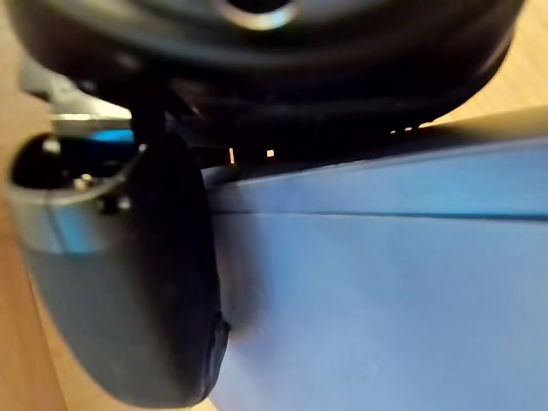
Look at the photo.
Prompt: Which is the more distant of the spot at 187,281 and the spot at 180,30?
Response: The spot at 187,281 is further.

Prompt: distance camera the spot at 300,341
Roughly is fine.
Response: It's roughly 7 centimetres from the lens.

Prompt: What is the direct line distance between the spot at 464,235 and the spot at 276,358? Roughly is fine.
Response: Roughly 7 centimetres.

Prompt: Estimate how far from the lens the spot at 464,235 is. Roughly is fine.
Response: Around 4 centimetres.

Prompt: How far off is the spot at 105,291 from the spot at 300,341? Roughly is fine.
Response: About 5 centimetres, straight-line.

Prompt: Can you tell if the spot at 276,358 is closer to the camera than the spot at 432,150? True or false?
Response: False

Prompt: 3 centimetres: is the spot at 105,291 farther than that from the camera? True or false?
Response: True

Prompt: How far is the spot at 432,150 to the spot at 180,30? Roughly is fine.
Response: That's roughly 4 centimetres.

